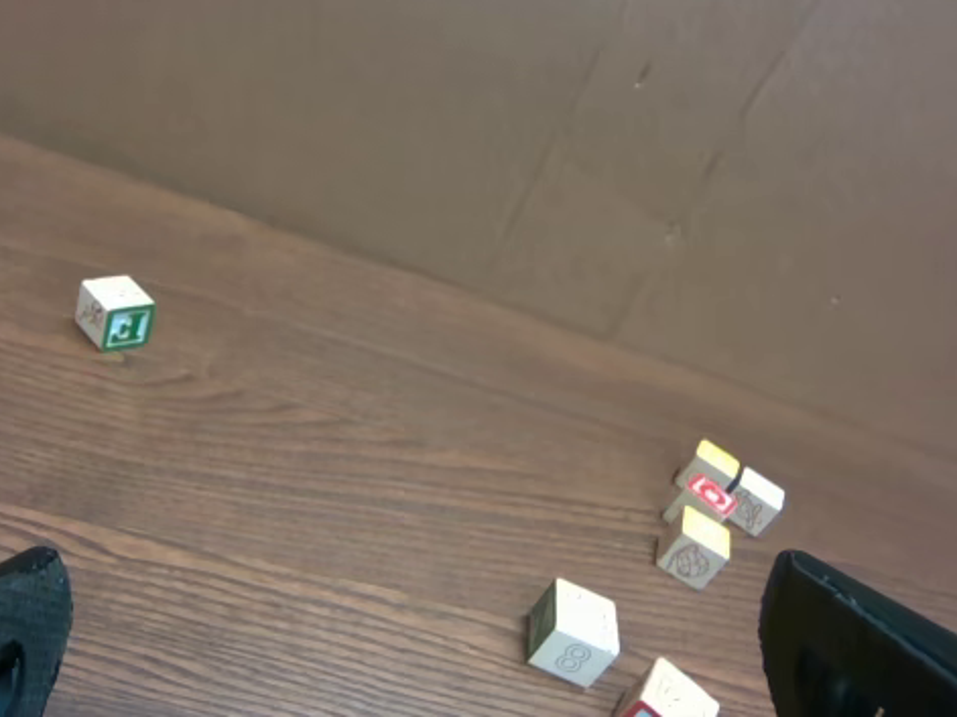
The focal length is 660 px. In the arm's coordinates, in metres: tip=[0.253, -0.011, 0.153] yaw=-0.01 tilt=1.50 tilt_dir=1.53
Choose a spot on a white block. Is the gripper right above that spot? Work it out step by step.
White block: pixel (571, 634)
Going straight down, the gripper lands: below the image
Error right in the image: about 0.132 m
Error up in the image: about 0.119 m
Image right, in the arm's axes = (cos(yaw), sin(yaw)) = (cos(-0.01), sin(-0.01)) = (1.000, -0.010)
Image up, in the arm's axes = (-sin(yaw), cos(yaw)) = (0.010, 1.000)
Move = error right * image right + error up * image up = 0.132 * (1.000, -0.010) + 0.119 * (0.010, 1.000) = (0.133, 0.118) m
New position = tip + move = (0.253, -0.011) + (0.133, 0.118) = (0.386, 0.107) m
Distance to move = sqrt(0.133^2 + 0.118^2) = 0.178 m
Lined up (within 0.02 m)? 0.178 >= 0.02, so no
